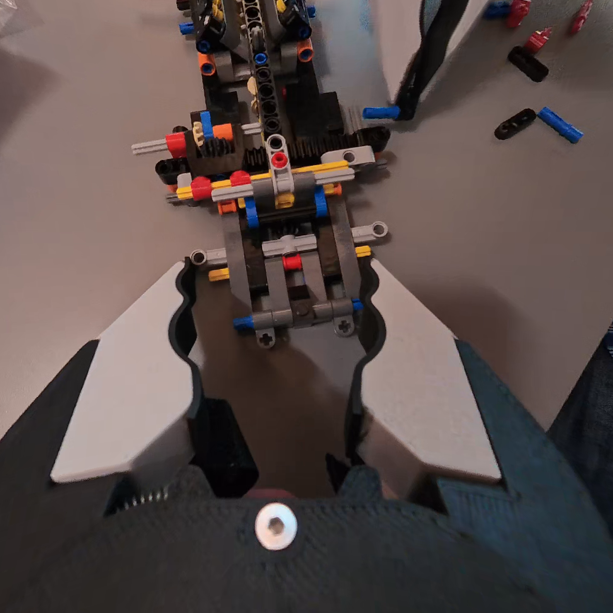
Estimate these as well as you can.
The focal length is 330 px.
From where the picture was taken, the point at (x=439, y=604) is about 4 cm away.
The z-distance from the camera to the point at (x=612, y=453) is 24 cm.
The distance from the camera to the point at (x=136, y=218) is 15 cm.
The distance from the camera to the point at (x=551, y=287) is 17 cm.
